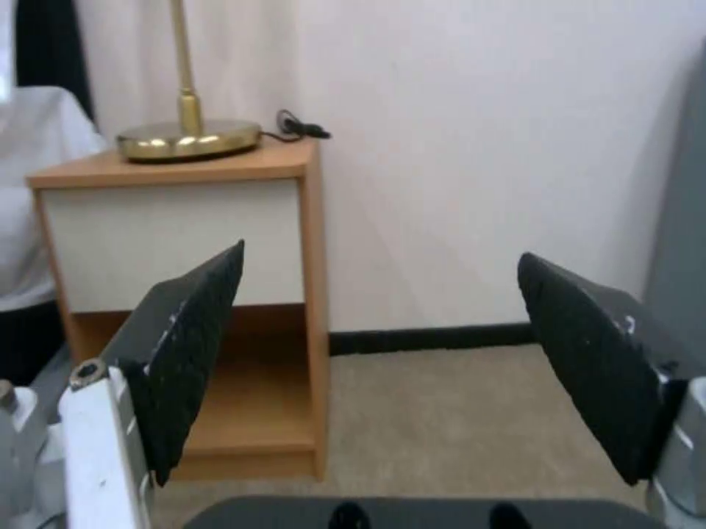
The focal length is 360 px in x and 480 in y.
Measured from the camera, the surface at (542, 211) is 87.8 cm away.
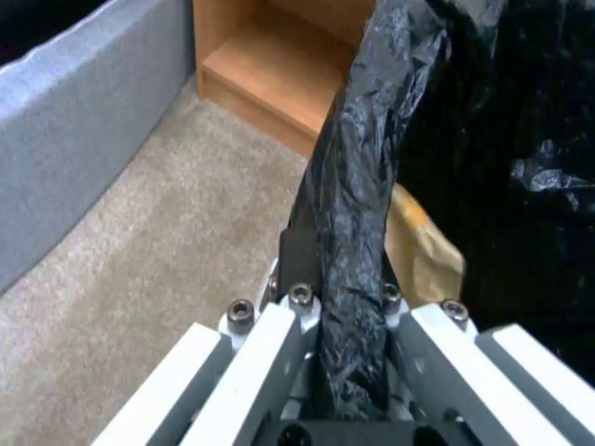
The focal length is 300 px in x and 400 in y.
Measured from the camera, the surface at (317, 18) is 77.9 cm away.
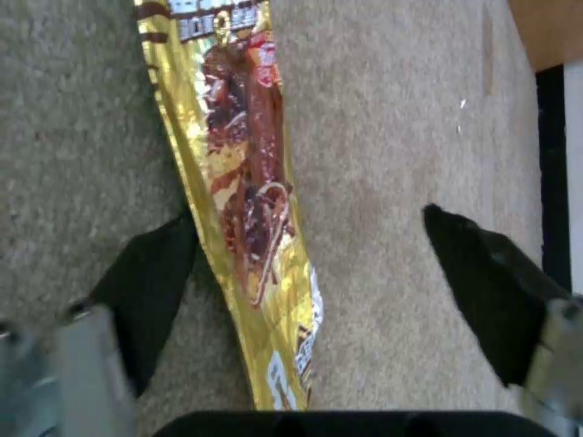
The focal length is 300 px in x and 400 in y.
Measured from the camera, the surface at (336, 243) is 19.1 cm away.
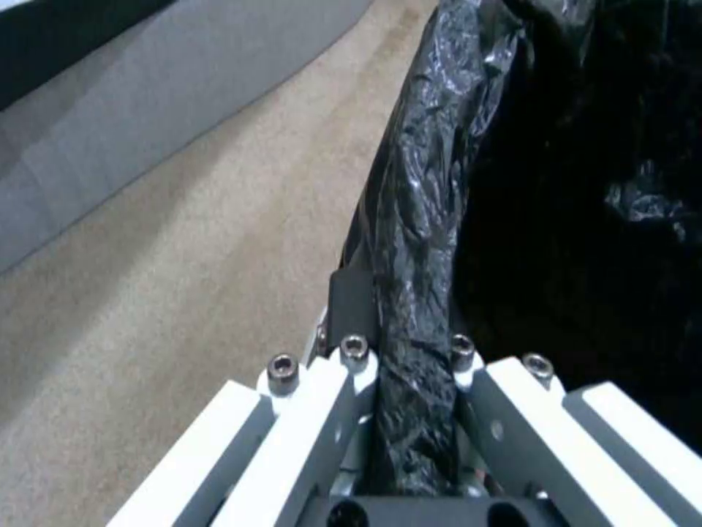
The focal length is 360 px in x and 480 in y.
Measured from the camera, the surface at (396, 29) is 91.8 cm away.
